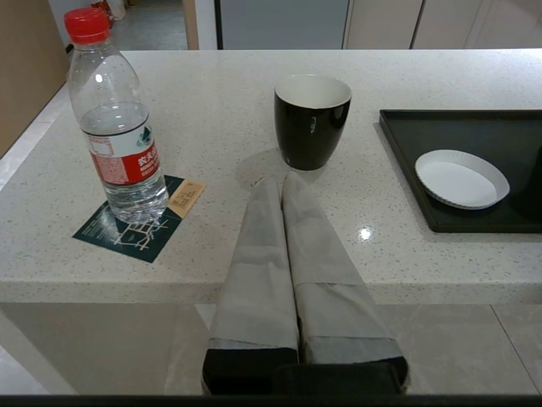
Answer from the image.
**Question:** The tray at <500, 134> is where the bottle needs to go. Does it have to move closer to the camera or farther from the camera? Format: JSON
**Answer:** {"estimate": "farther"}

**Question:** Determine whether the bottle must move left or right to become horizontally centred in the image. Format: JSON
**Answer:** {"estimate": "right"}

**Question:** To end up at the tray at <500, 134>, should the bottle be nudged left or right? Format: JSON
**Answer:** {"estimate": "right"}

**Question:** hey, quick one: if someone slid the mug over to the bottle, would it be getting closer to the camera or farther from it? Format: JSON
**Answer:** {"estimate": "closer"}

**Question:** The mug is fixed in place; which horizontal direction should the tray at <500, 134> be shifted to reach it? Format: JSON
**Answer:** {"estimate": "left"}

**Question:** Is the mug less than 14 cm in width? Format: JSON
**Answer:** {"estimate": true}

